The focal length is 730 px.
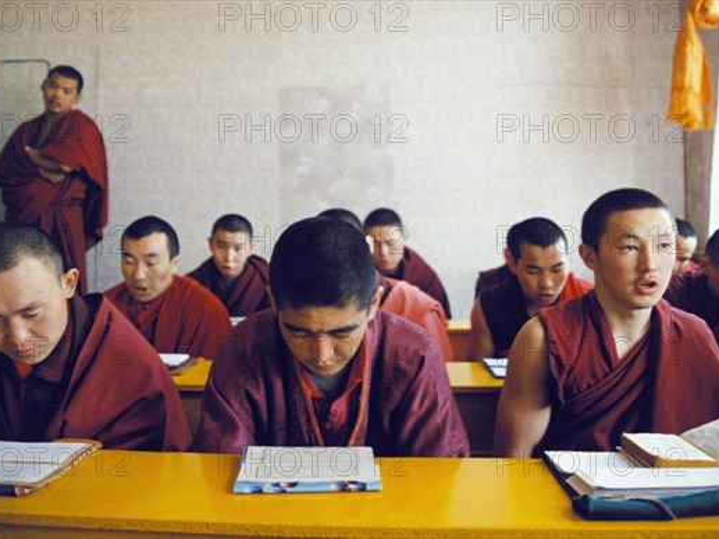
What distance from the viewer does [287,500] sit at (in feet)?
4.50

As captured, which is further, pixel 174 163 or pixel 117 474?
pixel 174 163

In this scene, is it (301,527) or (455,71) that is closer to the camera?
(301,527)

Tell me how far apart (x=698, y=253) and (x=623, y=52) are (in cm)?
183

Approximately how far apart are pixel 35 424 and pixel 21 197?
13.8 ft

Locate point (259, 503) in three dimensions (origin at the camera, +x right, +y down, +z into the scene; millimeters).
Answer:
(-187, 437, 1359)

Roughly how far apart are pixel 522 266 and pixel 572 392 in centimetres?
144

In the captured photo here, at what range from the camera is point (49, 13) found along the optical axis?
654cm

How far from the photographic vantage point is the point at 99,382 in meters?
2.01

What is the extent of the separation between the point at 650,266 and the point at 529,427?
22.7 inches

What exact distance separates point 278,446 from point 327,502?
44cm

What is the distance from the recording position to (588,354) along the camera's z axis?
2131 millimetres

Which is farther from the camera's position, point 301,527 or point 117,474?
point 117,474

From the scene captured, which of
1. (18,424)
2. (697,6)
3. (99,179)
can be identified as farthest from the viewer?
(99,179)

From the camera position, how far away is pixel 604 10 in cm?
623

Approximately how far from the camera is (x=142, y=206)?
6.52 metres

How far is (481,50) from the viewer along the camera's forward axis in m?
6.35

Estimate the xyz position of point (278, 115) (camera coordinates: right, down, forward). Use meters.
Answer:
(-0.71, -1.36, 6.43)

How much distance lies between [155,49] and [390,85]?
2.10m

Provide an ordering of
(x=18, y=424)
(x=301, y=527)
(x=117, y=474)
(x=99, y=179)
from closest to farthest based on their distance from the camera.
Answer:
1. (x=301, y=527)
2. (x=117, y=474)
3. (x=18, y=424)
4. (x=99, y=179)

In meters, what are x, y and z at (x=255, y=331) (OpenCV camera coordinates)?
(-0.28, 0.17, 1.94)

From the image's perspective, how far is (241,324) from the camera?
2.00 metres

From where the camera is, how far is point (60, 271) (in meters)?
2.02
